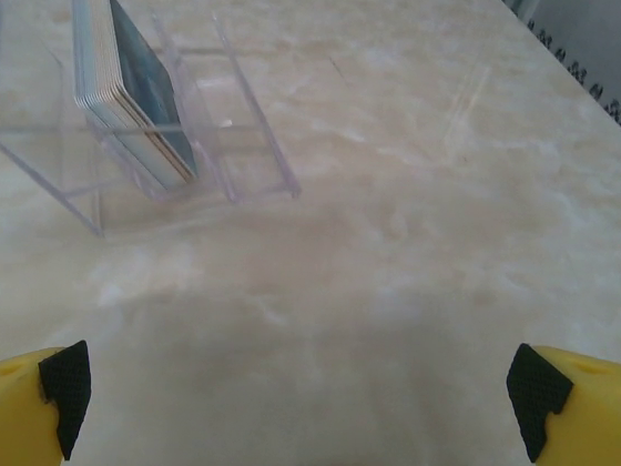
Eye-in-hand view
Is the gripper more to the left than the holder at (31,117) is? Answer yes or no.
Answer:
no
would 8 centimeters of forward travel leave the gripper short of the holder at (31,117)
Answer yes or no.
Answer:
yes
